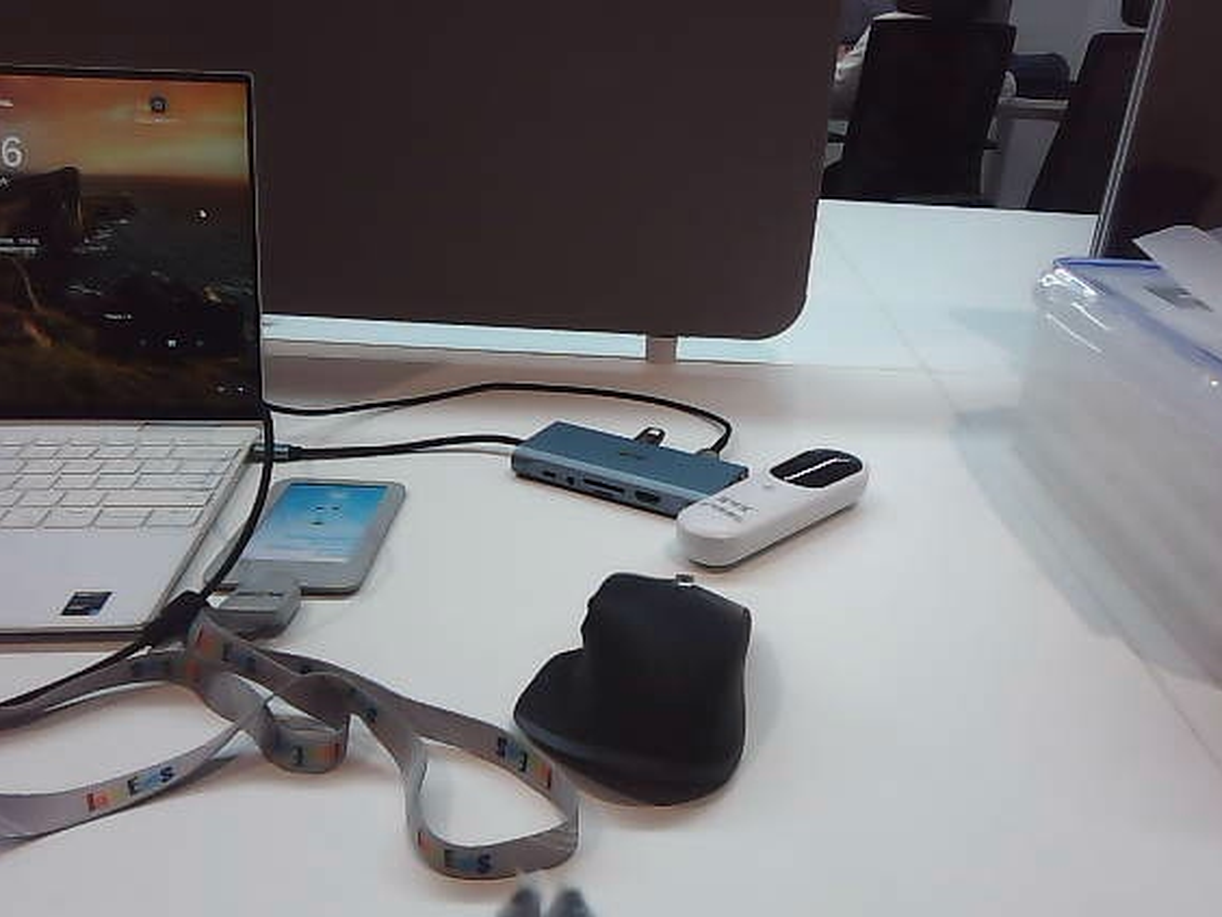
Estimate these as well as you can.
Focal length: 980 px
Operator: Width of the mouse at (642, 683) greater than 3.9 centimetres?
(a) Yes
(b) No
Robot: (a)
